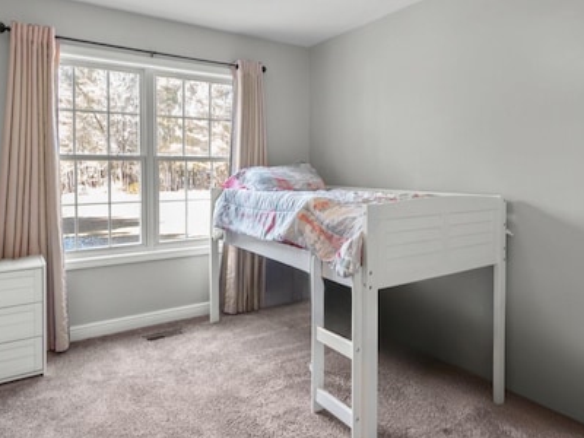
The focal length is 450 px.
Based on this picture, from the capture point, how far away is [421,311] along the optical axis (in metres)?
3.06

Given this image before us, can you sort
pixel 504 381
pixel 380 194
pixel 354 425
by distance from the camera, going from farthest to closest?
1. pixel 380 194
2. pixel 504 381
3. pixel 354 425

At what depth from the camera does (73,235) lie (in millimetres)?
3462

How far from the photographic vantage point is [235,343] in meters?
3.28

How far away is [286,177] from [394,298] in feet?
3.93

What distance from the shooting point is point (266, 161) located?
12.9ft

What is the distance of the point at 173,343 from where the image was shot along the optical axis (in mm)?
3319

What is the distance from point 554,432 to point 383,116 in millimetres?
2205

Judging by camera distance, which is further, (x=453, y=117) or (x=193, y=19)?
(x=193, y=19)

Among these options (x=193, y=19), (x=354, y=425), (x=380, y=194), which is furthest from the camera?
(x=193, y=19)

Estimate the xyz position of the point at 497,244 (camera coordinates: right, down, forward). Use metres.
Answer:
(1.11, 0.14, 2.35)

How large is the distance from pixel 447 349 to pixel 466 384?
32 cm

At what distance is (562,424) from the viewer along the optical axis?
2.16 metres

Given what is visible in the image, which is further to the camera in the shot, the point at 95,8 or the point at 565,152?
the point at 95,8

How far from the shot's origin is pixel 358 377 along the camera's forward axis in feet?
6.70

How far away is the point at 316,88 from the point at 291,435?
9.52 ft

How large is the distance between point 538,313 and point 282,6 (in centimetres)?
253

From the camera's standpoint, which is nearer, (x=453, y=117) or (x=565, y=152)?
(x=565, y=152)

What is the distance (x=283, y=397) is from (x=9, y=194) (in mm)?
2102

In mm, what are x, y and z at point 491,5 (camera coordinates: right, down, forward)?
(1142, -1225, 2390)

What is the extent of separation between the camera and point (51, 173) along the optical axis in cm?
312

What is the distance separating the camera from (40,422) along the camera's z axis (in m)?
2.41

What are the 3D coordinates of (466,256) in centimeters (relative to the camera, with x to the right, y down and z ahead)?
(89, 19, 224)
